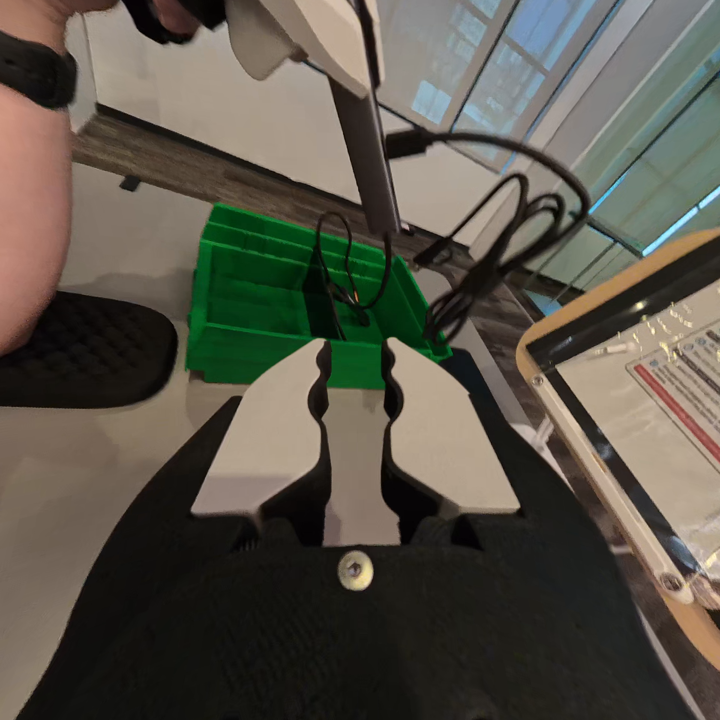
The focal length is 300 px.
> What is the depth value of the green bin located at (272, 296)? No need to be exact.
18 in.
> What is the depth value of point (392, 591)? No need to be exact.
2 in.
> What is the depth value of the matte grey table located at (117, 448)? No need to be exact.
10 in.
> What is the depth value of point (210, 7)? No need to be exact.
5 in.
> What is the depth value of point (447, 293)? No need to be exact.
9 in.
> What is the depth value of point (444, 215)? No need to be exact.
122 in.
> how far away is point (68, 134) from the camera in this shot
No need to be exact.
8 in.
